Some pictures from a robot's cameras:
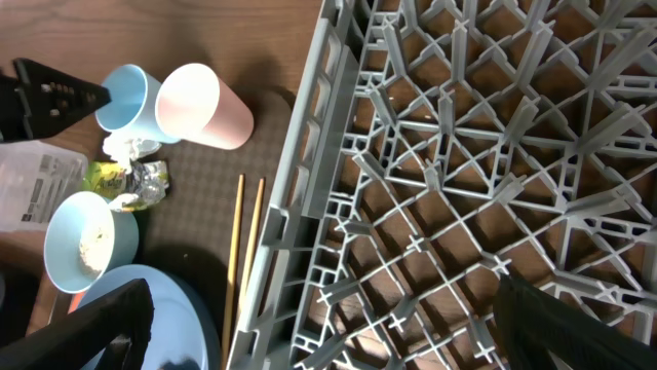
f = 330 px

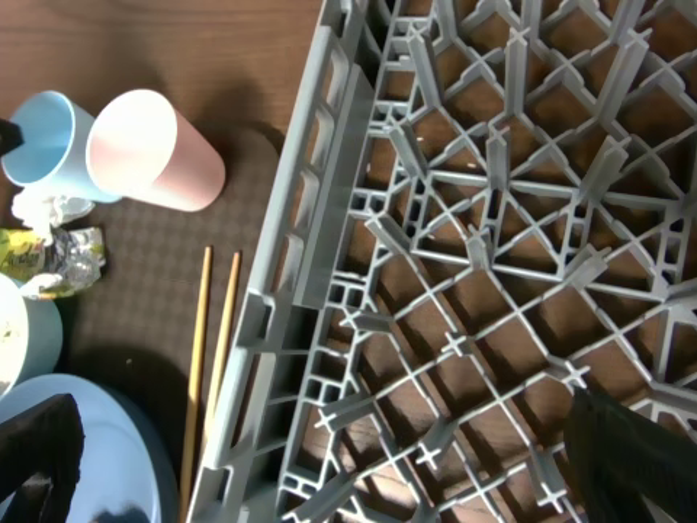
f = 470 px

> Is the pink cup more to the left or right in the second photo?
Left
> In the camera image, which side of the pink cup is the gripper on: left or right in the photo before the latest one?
Right
